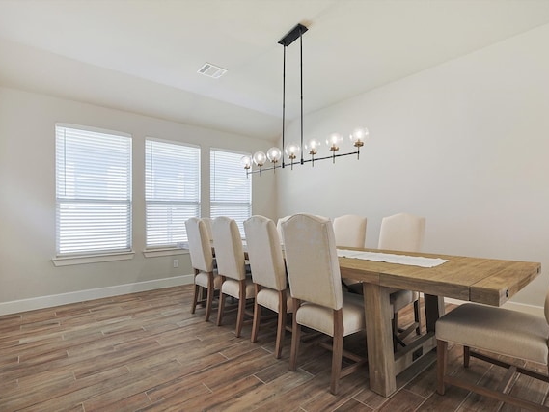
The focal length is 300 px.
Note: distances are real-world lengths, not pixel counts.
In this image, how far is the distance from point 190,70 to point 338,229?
8.99ft

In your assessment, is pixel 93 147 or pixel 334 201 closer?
pixel 93 147

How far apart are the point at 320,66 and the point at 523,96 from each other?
222 cm

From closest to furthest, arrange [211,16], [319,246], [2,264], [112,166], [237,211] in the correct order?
1. [319,246]
2. [211,16]
3. [2,264]
4. [112,166]
5. [237,211]

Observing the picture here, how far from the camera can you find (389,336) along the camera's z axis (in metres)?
1.89

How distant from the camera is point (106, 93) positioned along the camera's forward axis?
13.3 ft

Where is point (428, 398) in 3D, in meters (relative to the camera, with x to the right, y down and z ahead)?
(0.94, 1.17, 1.81)

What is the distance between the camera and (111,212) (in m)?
4.33

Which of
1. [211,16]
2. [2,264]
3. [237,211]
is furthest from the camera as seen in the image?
[237,211]

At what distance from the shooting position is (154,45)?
3.29 meters

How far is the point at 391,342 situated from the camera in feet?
6.24

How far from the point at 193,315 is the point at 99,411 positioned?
5.53 feet

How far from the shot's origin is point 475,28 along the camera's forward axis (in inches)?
118

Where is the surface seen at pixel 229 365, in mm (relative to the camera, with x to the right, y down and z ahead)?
(-340, 1201, 2285)

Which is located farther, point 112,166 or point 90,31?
point 112,166

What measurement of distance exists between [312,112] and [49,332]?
4.73 meters

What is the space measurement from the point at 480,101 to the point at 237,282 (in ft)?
11.0

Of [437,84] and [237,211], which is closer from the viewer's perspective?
[437,84]

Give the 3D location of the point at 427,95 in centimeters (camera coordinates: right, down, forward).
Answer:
(197, -143, 383)

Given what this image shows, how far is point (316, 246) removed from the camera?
1.93m

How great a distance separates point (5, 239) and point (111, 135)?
1.79m

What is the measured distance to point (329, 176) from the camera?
16.5 ft

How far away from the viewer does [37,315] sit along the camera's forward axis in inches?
138
